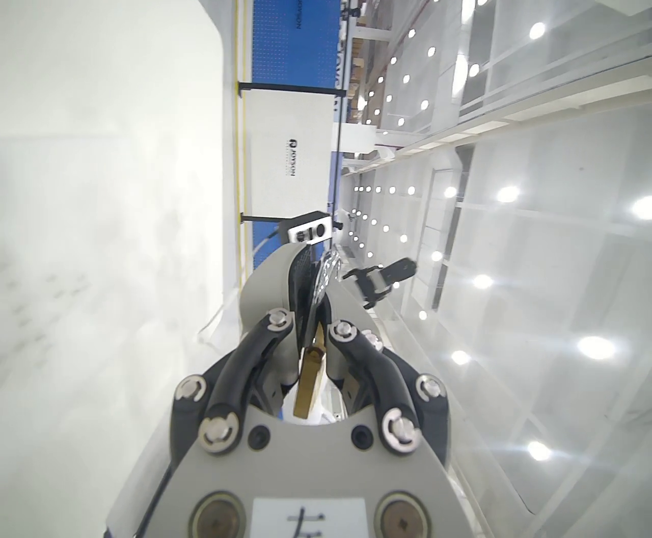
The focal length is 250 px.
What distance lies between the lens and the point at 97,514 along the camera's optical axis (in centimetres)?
21.6

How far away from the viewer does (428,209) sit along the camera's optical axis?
7254 mm

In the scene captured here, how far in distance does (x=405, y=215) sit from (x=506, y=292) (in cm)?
391.1

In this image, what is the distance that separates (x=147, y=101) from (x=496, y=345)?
7040 mm

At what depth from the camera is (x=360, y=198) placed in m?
8.890

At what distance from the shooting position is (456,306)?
653.6 cm

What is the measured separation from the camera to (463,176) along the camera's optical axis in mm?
6207

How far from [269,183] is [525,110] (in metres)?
4.935

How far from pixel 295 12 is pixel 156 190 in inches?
127.09

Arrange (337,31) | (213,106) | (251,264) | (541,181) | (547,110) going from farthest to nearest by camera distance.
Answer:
(541,181) → (547,110) → (251,264) → (337,31) → (213,106)

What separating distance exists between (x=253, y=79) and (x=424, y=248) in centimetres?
647.0

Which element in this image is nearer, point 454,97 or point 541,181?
point 541,181

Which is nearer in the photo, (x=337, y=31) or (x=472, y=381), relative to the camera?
(x=337, y=31)

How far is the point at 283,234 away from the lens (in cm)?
30.5

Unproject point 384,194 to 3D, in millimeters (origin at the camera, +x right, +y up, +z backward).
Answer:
(2500, 2728, -8886)

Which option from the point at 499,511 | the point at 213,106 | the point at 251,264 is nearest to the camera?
the point at 213,106

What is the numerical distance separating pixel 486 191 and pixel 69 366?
7.138 metres

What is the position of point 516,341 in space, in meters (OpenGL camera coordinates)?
(4.301, -1.542, -5.031)

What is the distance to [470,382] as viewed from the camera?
6104 mm

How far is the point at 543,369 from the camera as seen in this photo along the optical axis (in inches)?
177.90

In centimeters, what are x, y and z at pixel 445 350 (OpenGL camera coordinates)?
(367.6, -232.1, -684.1)

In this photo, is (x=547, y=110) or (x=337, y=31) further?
(x=547, y=110)

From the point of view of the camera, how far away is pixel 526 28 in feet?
13.122
